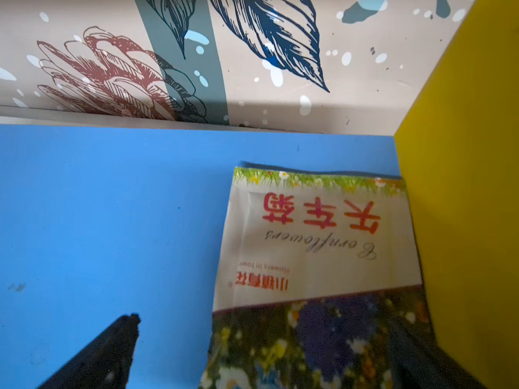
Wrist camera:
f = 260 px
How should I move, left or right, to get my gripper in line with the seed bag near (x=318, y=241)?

From what I can see, right.

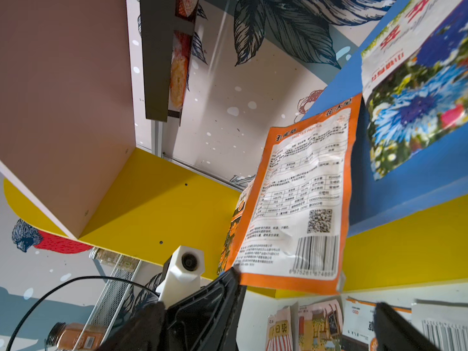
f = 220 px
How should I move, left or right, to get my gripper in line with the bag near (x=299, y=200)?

From what I can see, right.

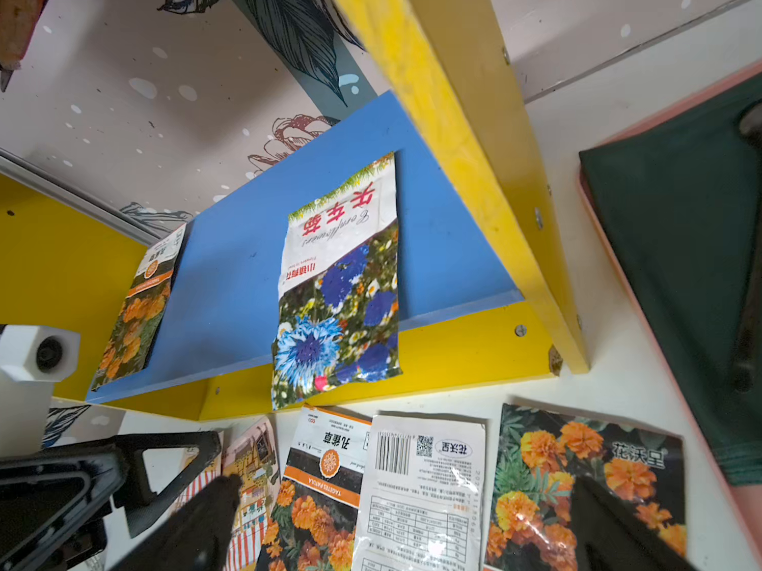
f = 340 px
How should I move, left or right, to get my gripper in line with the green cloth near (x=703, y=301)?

From what I can see, right.

